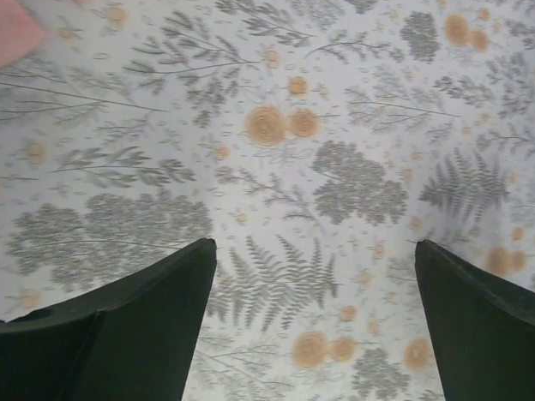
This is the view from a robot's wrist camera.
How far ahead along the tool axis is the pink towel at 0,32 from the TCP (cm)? 19 cm from the fingertips.
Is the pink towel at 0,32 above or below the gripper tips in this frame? The pink towel at 0,32 appears above the gripper tips in the frame.
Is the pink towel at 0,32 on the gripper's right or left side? Left.
